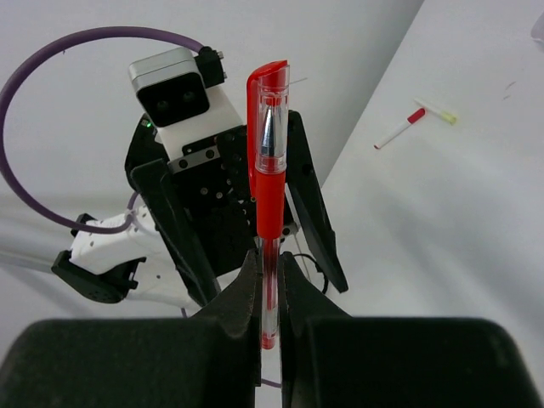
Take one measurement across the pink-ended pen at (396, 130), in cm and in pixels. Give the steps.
Real span ≈ 12.2 cm
Opposite edges: (374, 148), (424, 109)
Apparent span = √((424 - 374)² + (148 - 109)²) = 63 px
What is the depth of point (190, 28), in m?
0.710
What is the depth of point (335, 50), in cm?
77.8
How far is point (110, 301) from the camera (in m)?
0.518
